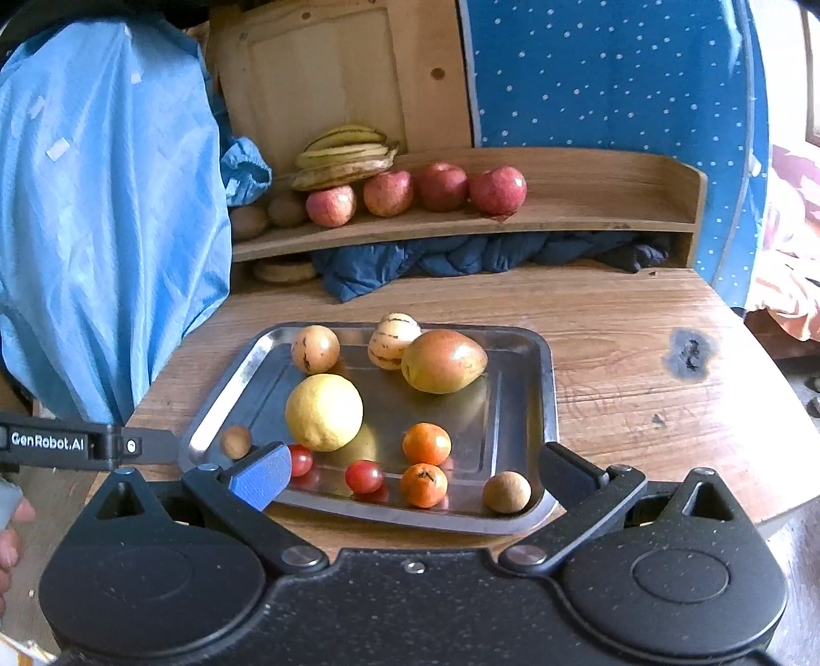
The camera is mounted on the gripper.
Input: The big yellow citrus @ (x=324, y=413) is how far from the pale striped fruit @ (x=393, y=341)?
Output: Roughly 92 mm
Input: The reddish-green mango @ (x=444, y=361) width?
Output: Roughly 61 mm
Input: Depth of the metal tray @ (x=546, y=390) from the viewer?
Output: Roughly 286 mm
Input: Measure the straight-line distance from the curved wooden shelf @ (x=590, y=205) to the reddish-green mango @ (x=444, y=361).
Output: Roughly 324 mm
